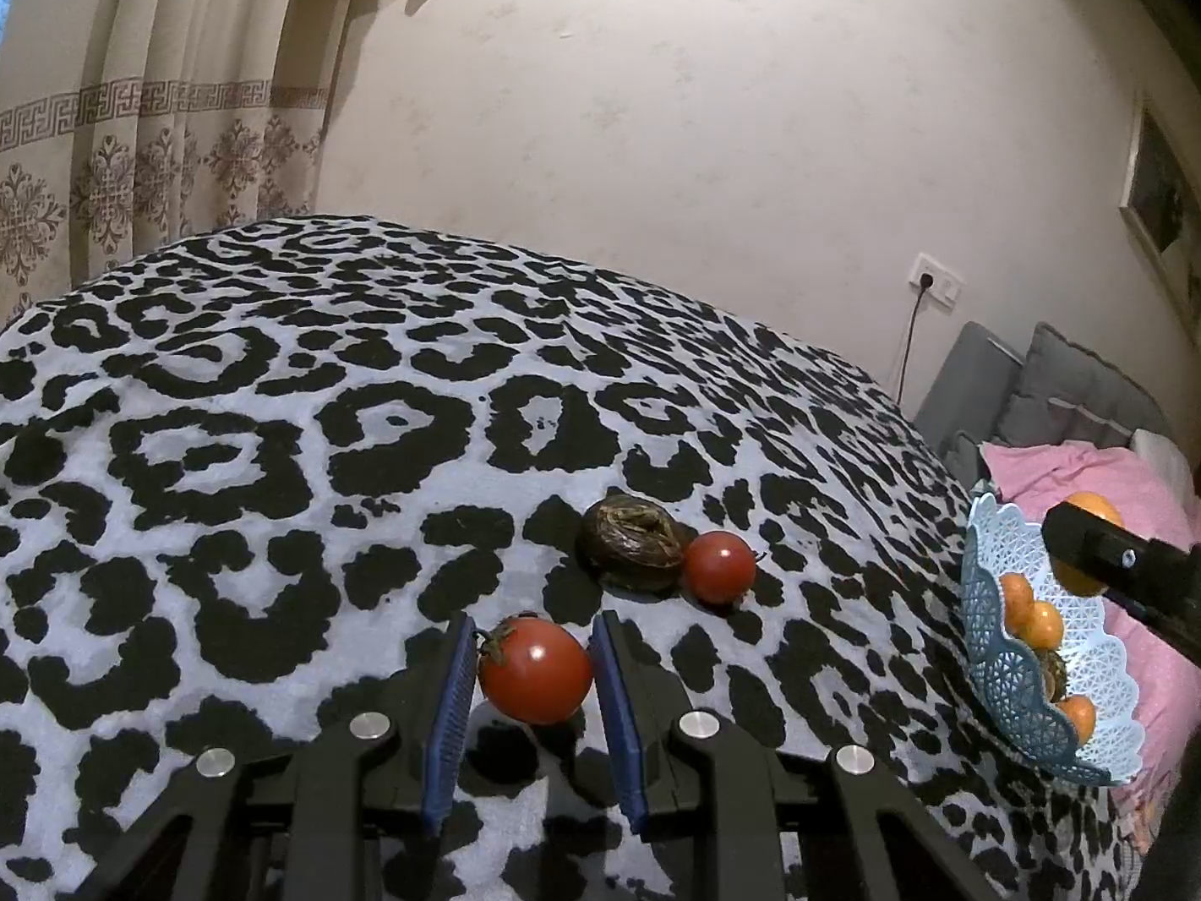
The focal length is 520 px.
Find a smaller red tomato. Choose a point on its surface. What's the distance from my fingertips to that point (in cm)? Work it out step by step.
Where the fingertips would meet: pixel (532, 629), depth ≈ 13.1 cm
Smaller red tomato: pixel (719, 568), depth ≈ 18.7 cm
Forward = object depth − fingertip depth = 18.7 − 13.1 = 5.6 cm
Right of the fingertips ≈ 7.1 cm
Down from the fingertips ≈ -0.7 cm
Total distance = √(forward² + right² + down²) = √(5.6² + 7.1² + (-0.7)²) = 9.1 cm
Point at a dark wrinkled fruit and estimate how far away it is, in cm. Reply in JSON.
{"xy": [633, 537], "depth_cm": 18.6}
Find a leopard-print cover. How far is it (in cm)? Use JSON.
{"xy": [202, 461], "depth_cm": 17.9}
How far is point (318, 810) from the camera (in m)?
0.054
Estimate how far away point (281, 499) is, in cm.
17.8
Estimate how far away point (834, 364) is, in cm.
48.7
